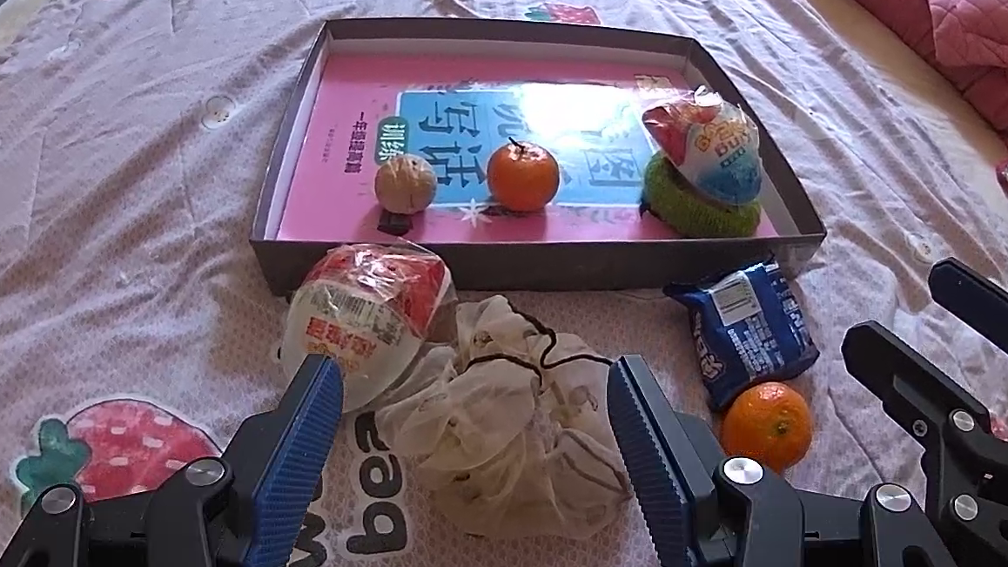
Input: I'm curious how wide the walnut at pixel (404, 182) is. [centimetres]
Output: Around 3.2 centimetres
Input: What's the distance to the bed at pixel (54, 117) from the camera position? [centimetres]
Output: Around 31.5 centimetres
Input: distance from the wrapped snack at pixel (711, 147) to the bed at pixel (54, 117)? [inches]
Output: Around 18.0 inches
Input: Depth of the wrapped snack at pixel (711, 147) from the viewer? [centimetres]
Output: Around 26.5 centimetres
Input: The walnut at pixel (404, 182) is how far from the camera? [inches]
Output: Around 10.5 inches
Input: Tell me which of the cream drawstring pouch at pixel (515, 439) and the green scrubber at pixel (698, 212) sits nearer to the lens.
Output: The cream drawstring pouch
